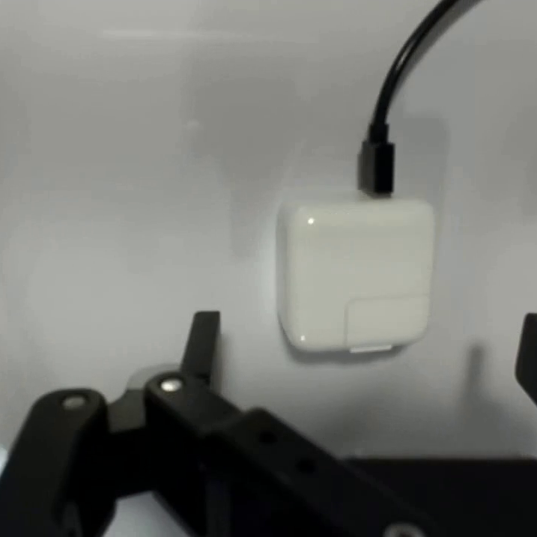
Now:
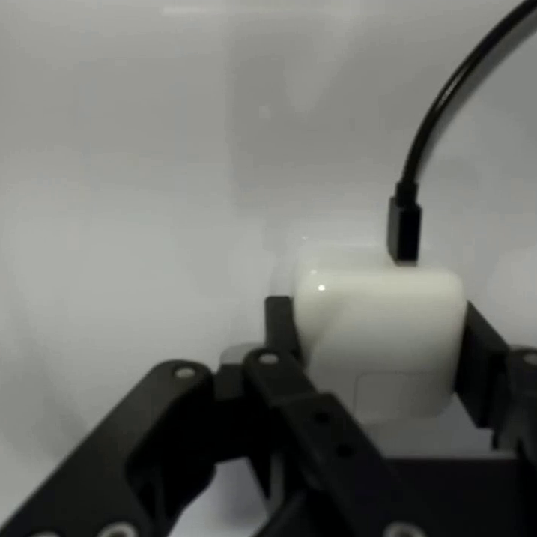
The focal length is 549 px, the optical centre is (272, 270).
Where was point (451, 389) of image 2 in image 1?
moved
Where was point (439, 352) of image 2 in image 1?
moved
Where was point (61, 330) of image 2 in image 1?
[97, 234]
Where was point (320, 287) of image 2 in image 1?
moved
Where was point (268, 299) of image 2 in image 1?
moved
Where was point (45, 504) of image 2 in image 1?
on the gripper
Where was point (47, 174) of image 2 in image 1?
[113, 72]
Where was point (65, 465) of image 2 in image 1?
on the gripper
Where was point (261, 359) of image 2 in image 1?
on the gripper
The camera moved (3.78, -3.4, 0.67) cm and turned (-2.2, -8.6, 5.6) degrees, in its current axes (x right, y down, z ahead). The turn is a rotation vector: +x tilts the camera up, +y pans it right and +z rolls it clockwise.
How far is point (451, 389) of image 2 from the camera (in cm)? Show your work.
Same point in image 1: it moved, so can't triangulate
Depth ≈ 15.3 cm
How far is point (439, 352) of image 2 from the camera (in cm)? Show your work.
Same point in image 1: it moved, so can't triangulate
Depth ≈ 14.7 cm
